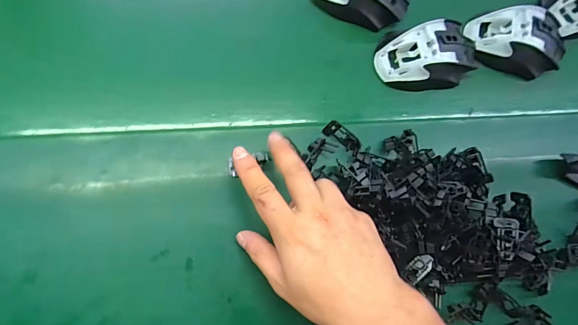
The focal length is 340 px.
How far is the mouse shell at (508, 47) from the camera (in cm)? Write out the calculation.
Edge pixels: (464, 36), (560, 37)
Physical size ≈ 11.2 cm
Size in pixels = √((560 − 464)² + (37 − 36)²) = 96 px
Distance from the camera = focal length × physical size / size in pixels = 340 × 11.2 / 96 = 39.7 cm
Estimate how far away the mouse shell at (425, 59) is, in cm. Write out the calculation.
Edge pixels: (373, 63), (477, 63)
Physical size ≈ 11.8 cm
Size in pixels = 477 − 373 = 104 px
Distance from the camera = focal length × physical size / size in pixels = 340 × 11.8 / 104 = 38.6 cm
